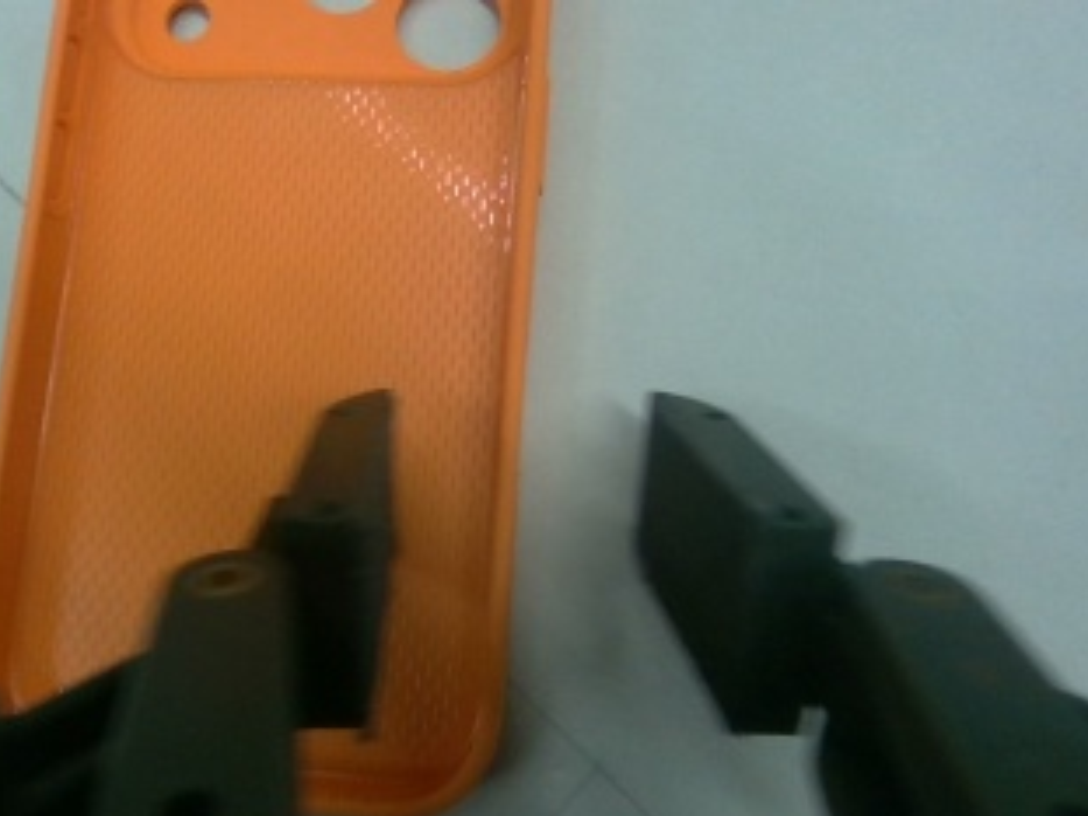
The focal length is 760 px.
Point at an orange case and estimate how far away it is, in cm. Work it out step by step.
Position in the image: (278, 257)
Edge pixels: (0, 376), (520, 414)
Apparent size = sqrt((520 - 0)^2 + (414 - 376)^2) = 521 px
Physical size: about 7.7 cm
Depth = focal length * physical size / apparent size = 760 * 7.7 / 521 = 11.2 cm
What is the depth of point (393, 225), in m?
0.117
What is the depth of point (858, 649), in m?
0.064
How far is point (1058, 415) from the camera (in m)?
0.106
